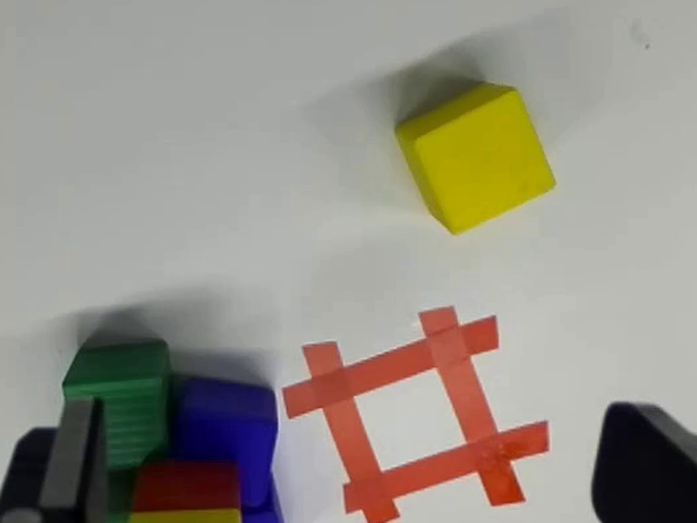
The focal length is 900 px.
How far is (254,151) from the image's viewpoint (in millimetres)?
461

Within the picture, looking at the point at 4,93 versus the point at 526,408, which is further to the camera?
the point at 526,408

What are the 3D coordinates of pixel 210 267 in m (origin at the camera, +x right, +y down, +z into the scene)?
(-0.073, 0.003, 0.472)

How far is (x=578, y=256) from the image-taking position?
1.621 ft

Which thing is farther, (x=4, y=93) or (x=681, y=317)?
(x=681, y=317)

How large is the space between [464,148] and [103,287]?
0.20 metres

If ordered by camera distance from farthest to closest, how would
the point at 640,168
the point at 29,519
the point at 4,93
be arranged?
the point at 640,168, the point at 4,93, the point at 29,519

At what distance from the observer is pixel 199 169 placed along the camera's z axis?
1.509 feet

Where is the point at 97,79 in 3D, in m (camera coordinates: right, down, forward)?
(-0.126, -0.091, 0.444)

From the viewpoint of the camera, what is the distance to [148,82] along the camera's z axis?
44.7 cm

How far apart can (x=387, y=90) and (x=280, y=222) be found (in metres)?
0.08

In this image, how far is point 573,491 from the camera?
0.53 m

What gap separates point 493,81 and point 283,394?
0.19 m

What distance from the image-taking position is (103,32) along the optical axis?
43.9 cm

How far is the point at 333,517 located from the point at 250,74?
0.816 feet

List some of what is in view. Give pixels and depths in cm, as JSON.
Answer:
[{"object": "yellow block", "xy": [478, 159], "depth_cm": 42.4}]

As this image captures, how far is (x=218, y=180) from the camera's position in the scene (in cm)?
46.2

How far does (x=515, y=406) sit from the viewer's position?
0.51 metres
